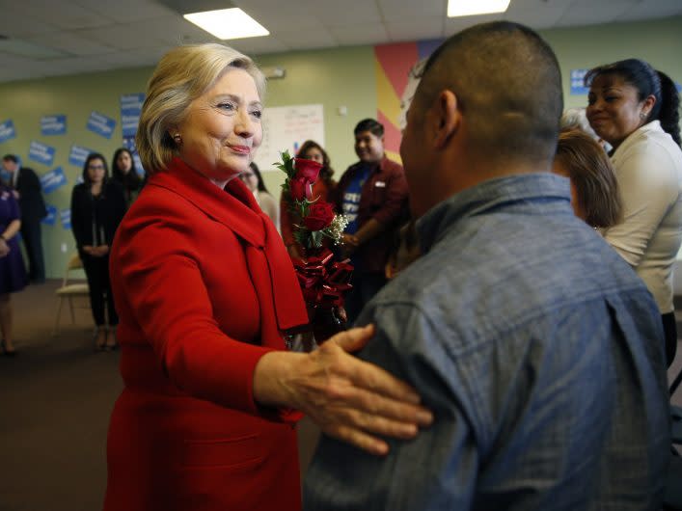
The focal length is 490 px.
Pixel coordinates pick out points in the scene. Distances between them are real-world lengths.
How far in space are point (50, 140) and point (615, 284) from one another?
9.17 m

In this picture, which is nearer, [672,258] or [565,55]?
[672,258]

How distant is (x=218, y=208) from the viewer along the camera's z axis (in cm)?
111

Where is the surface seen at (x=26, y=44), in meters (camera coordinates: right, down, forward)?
(-3.97, -2.66, 6.20)

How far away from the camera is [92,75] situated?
774 cm

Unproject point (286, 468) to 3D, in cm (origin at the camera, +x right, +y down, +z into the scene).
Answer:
(-13, 52, 119)

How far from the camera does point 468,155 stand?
67 cm

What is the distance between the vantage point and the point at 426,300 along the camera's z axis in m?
0.55

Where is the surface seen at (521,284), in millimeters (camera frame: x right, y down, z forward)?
(210, 34, 571)

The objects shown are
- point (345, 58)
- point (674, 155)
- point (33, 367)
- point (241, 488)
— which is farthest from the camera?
point (345, 58)

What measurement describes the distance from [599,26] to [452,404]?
7.00 metres

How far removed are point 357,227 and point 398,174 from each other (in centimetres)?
52

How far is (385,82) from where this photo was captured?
6.71m

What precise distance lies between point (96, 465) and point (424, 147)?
9.09 feet

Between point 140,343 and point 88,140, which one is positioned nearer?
point 140,343

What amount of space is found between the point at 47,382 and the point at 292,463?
3.45 m

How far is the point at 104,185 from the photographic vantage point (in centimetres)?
461

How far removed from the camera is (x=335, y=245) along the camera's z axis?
1510 mm

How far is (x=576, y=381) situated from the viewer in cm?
58

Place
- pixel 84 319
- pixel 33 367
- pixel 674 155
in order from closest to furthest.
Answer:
pixel 674 155 → pixel 33 367 → pixel 84 319

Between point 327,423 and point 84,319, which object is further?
point 84,319

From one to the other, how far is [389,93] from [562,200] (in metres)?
6.42

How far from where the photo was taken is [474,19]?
584 cm
